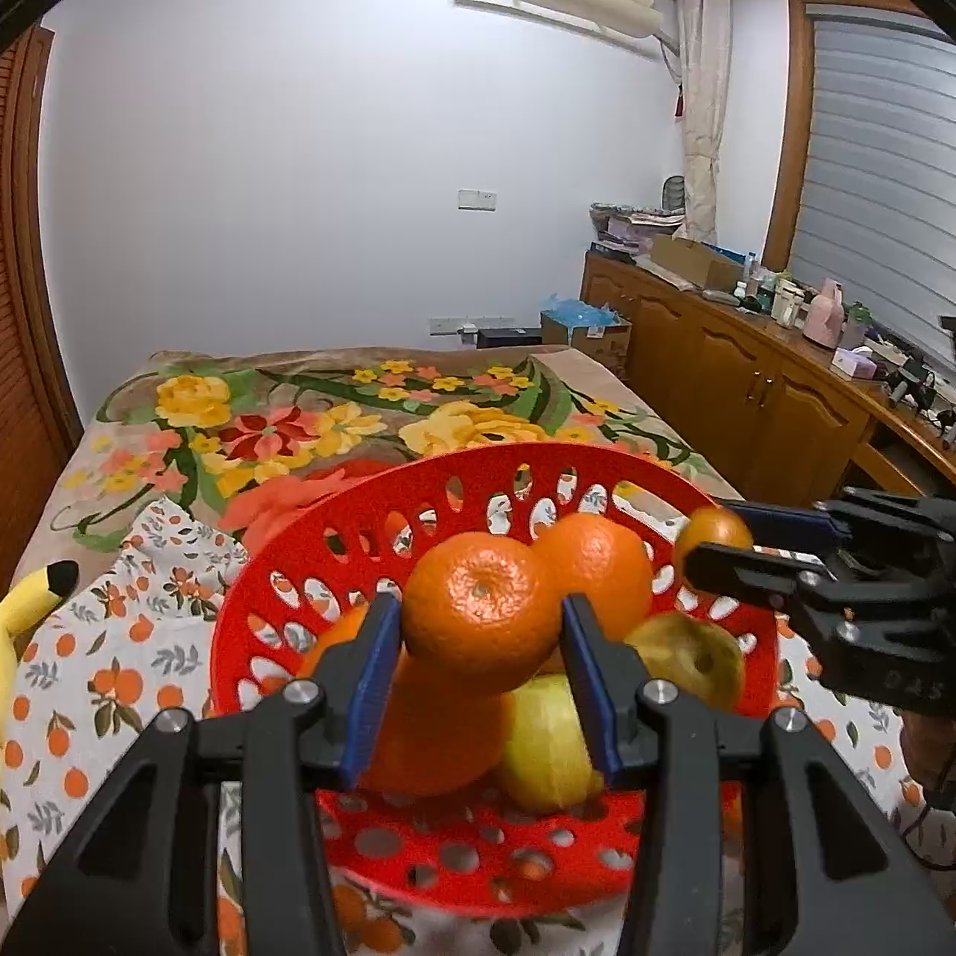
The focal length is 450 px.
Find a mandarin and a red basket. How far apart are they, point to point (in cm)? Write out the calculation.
Mandarin: pixel (479, 615), depth ≈ 10.6 cm
Red basket: pixel (594, 854), depth ≈ 12.2 cm
Difference in the image plane ≈ 11.3 cm
Depth difference = 12.2 - 10.6 = 1.6 cm
Straight-line distance = sqrt(difference in the image plane^2 + depth difference^2) = sqrt(11.3^2 + 1.6^2) = 11.4 cm
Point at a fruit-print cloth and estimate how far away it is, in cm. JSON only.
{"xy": [124, 651], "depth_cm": 21.6}
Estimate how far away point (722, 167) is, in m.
1.455
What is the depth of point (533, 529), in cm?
28.3
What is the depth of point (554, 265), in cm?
200.2
